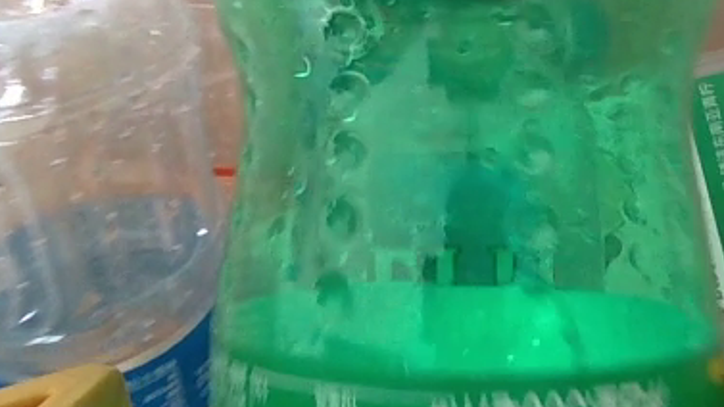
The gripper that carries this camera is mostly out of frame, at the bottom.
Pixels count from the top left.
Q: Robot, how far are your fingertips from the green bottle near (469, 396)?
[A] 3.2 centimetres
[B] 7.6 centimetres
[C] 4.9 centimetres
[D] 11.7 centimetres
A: [A] 3.2 centimetres
